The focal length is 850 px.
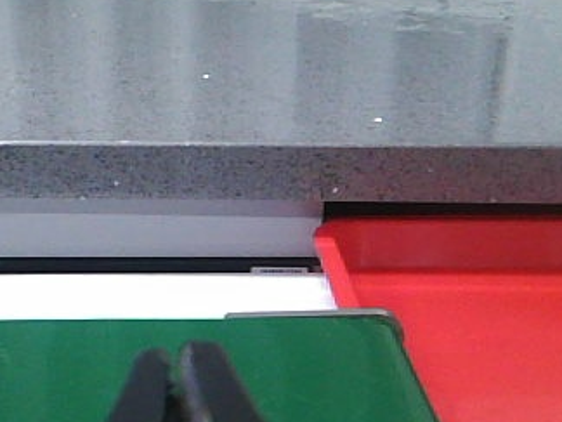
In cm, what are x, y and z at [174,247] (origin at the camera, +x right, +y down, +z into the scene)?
(-7.1, 2.4, 56.5)

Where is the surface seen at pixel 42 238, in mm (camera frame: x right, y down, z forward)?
(-157, 19, 551)

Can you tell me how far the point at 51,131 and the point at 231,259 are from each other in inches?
5.78

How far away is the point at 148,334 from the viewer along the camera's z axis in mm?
366

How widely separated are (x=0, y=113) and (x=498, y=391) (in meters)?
0.35

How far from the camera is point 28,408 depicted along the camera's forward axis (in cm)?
31.5

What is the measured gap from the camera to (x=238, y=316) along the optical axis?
0.38m

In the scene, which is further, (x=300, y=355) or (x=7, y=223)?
(x=7, y=223)

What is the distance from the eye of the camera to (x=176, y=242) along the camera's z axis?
562mm

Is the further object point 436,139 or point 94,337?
point 436,139

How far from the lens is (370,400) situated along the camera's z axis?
0.34 meters

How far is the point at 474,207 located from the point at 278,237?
0.409 ft

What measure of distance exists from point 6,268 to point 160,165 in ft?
0.43

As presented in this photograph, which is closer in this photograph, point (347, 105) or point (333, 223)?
point (333, 223)

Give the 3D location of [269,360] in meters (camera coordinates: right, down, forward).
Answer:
(-0.005, 0.061, 0.354)

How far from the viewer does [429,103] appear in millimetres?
619

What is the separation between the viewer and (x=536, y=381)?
18.72 inches

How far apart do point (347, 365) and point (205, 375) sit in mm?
258

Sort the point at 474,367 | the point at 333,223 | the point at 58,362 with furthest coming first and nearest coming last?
the point at 333,223 → the point at 474,367 → the point at 58,362

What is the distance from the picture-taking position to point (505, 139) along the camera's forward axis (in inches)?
21.64

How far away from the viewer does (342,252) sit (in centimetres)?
56.5

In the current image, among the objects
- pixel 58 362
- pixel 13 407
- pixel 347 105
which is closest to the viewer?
pixel 13 407

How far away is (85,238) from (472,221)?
9.83 inches
